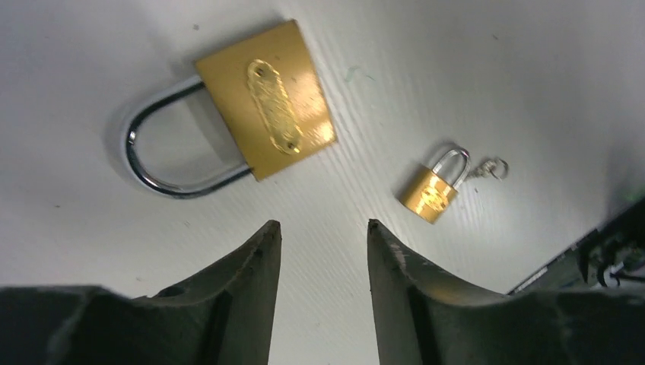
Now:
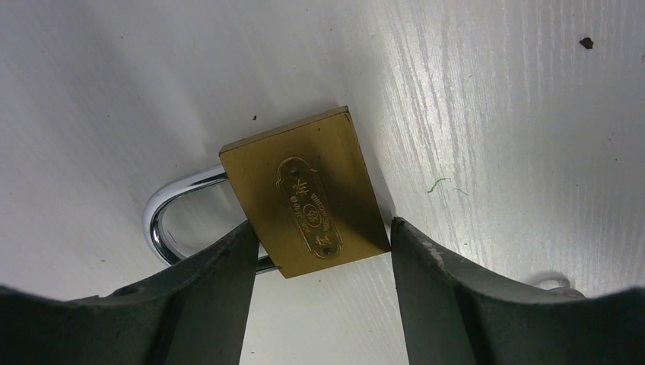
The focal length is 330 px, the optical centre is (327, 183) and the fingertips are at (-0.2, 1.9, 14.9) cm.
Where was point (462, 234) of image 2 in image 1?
[376, 115]
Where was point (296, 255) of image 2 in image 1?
[266, 154]
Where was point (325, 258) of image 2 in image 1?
[289, 152]
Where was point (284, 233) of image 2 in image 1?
[256, 132]
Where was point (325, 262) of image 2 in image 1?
[289, 157]
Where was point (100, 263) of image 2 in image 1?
[55, 209]
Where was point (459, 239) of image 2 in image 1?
[374, 119]
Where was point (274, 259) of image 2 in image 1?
[249, 161]
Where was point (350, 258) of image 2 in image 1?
[309, 151]
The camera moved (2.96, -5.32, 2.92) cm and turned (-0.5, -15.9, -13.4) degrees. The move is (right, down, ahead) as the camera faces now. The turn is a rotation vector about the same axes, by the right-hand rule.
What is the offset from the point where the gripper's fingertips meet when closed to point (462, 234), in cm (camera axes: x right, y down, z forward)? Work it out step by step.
Match in image 1: (376, 115)
Lens distortion: small
Corrected for the turn = (376, 115) rotated by (0.5, 15.9, 13.4) degrees = (493, 131)
Shift in y = 131 - 234 = -103 px
Pixels from centre = 131 - 183 = -52 px
Depth = (focal length · move down - pixels from centre · move ahead) / shift = (330 · (-5.32) - (-52) · 2.92) / (-103) = (-1755.6 - (-151.84)) / (-103) = -1603.76 / (-103) = 15.6 cm
Right of the camera = (x - centre x) · depth / focal length = (462 - 327) · 15.6 / 330 = 6.4 cm
Down from the camera = (y - centre y) · depth / focal length = (234 - 183) · 15.6 / 330 = 2.4 cm
From the fingertips = (right, down, depth) - fingertips = (6.4, 2.4, 15.6) - (-0.2, 1.9, 14.9) = (6.6, 0.5, 0.7) cm
Between the fingers? no
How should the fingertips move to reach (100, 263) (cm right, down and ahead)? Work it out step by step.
Match in image 1: (55, 209)
Lens distortion: small
Corrected for the turn = (55, 209) rotated by (0.5, 15.9, 13.4) degrees = (184, 158)
Shift in y = 158 - 263 = -105 px
Pixels from centre = 158 - 183 = -25 px
Depth = (focal length · move down - pixels from centre · move ahead) / shift = (330 · (-5.32) - (-25) · 2.92) / (-105) = (-1755.6 - (-73)) / (-105) = -1682.6 / (-105) = 16.0 cm
Right of the camera = (x - centre x) · depth / focal length = (100 - 327) · 16.0 / 330 = -11.0 cm
Down from the camera = (y - centre y) · depth / focal length = (263 - 183) · 16.0 / 330 = 3.9 cm
From the fingertips = (right, down, depth) - fingertips = (-11.0, 3.9, 16.0) - (-0.2, 1.9, 14.9) = (-10.8, 2.0, 1.1) cm
Between the fingers? no
